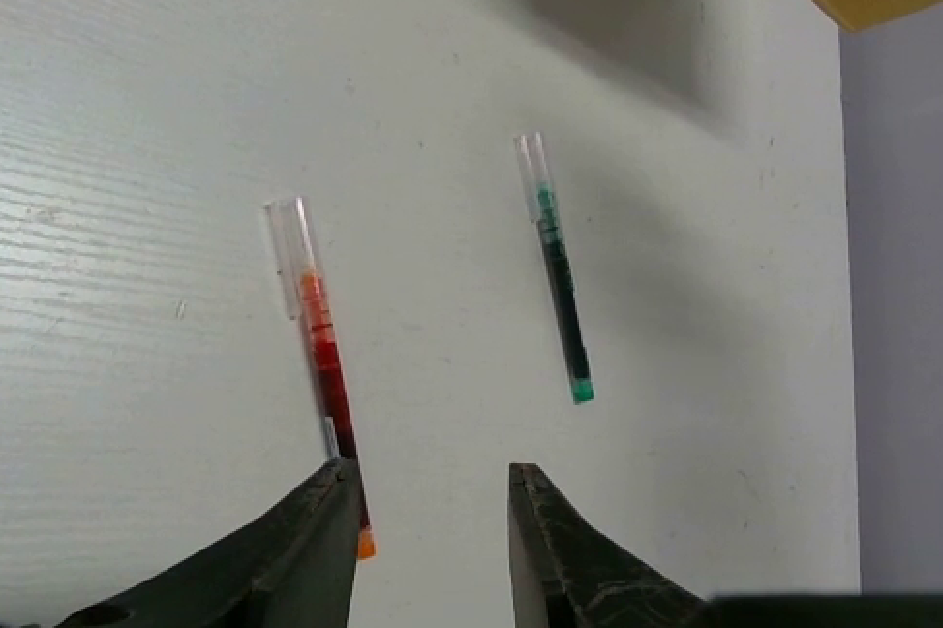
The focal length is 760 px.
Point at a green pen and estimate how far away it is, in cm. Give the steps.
Position in the image: (562, 299)
Endpoints: (527, 136), (583, 401)
Size in pixels = √((583 - 527)² + (401 - 136)²) = 271 px
Real size ≈ 14.1 cm
Distance = focal length · real size / size in pixels = 760 · 14.1 / 271 = 39.5 cm
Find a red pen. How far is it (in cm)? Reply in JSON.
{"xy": [322, 336], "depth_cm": 29.0}
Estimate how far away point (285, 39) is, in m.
0.292
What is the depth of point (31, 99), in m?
0.228
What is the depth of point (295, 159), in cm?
29.2
